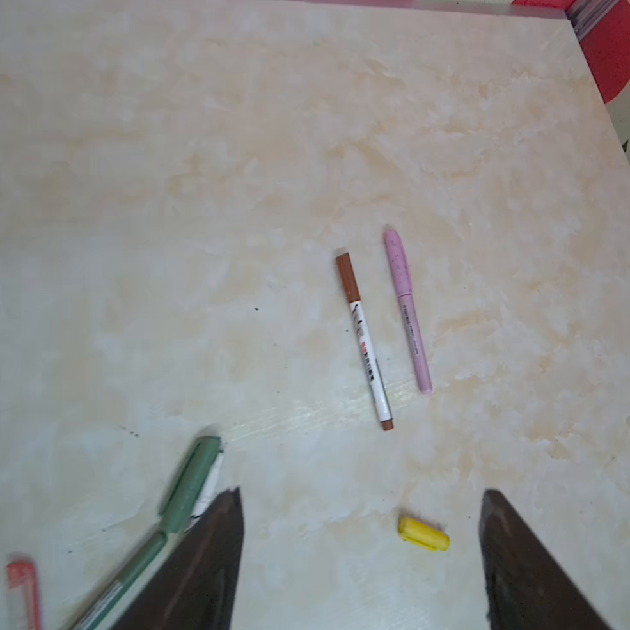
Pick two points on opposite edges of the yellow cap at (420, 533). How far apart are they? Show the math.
True size ~ 4.4 cm
Opposite edges: (397, 523), (449, 546)
Size in the image = sqrt((449 - 397)**2 + (546 - 523)**2) = 57 px
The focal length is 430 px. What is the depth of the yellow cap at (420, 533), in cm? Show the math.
Depth = focal length * true size / size in the image = 430 * 4.4 / 57 = 33.2 cm
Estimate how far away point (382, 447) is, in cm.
34.3
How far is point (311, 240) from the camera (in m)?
0.376
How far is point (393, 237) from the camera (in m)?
0.391
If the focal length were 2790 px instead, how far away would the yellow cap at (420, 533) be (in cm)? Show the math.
Depth = focal length * true size / size in the image = 2790 * 4.4 / 57 = 215.4 cm
